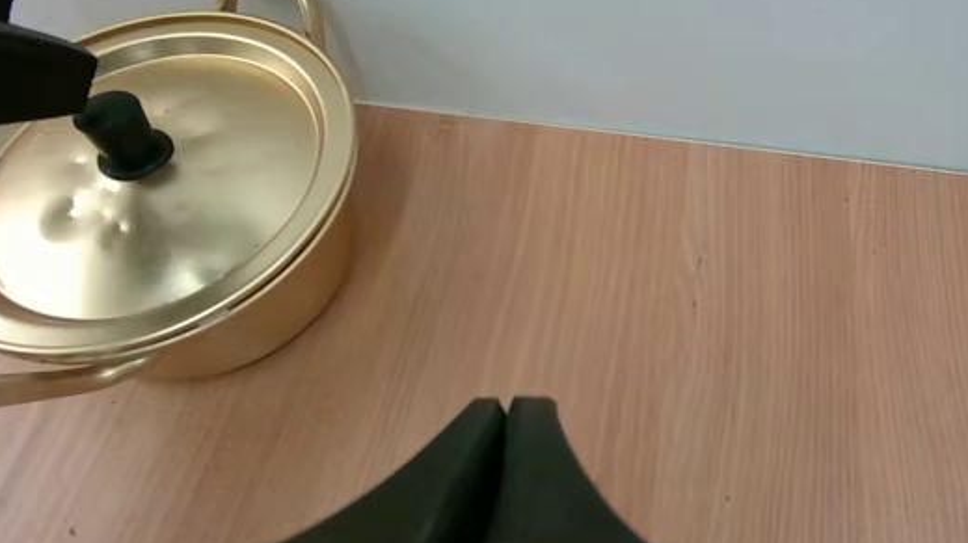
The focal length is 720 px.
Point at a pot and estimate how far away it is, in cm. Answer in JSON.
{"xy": [151, 263], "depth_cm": 25.9}
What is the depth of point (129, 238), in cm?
26.4
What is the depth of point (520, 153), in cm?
38.1
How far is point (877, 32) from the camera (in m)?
0.306
